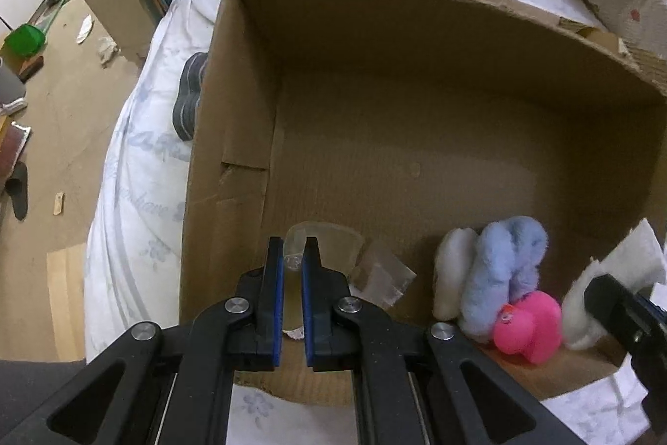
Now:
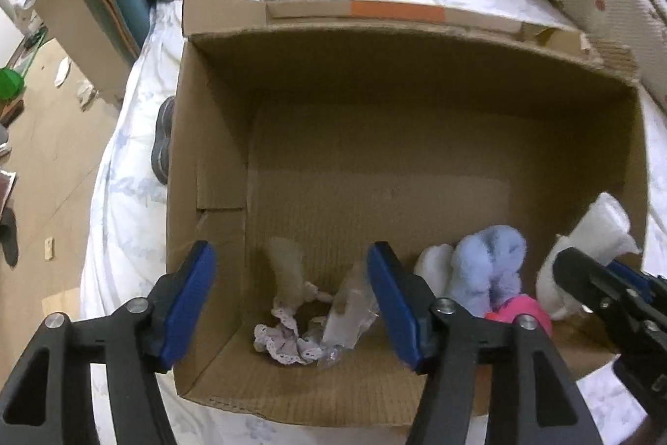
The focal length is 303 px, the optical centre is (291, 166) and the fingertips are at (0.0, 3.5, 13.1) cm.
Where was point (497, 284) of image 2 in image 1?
[516, 276]
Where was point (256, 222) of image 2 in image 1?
[278, 185]
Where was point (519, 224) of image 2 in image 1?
[542, 217]
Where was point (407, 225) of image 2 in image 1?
[432, 204]
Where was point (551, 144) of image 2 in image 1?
[579, 142]
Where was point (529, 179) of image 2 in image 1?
[555, 173]
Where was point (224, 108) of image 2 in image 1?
[258, 62]
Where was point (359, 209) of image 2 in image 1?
[385, 182]
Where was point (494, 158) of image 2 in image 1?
[524, 146]
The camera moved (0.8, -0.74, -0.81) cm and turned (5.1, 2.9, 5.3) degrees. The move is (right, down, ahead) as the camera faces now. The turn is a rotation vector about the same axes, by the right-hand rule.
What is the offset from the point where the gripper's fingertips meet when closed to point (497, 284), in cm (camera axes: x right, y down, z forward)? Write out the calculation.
Match in image 1: (516, 276)
Lens distortion: too large to triangulate
Depth by eye ≈ 15.5 cm
Right of the camera ≈ 13.6 cm
Down from the camera ≈ 7.8 cm
From the fingertips = (right, down, depth) − fingertips = (13.6, 7.8, 15.5) − (0.0, 3.5, 13.1) = (13.6, 4.3, 2.4) cm
If I closed now, would that point be between the fingertips? no
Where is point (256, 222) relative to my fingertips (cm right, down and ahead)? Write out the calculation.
Match in image 1: (278, 185)
Lens distortion: small
Corrected for the turn = (278, 185) rotated by (-5.1, -2.9, -5.3) degrees = (265, 214)
Shift in x = 265 − 256 = 9 px, too small to triangulate
Depth by eye ≈ 22.0 cm
Right of the camera = (x − centre x) × depth / focal length = (256 − 291) × 22.0 / 303 = -2.5 cm
Down from the camera = (y − centre y) × depth / focal length = (222 − 166) × 22.0 / 303 = 4.1 cm
From the fingertips = (right, down, depth) − fingertips = (-2.5, 4.1, 22.0) − (0.0, 3.5, 13.1) = (-2.5, 0.6, 8.9) cm
If I closed now, would that point be between the fingertips? no
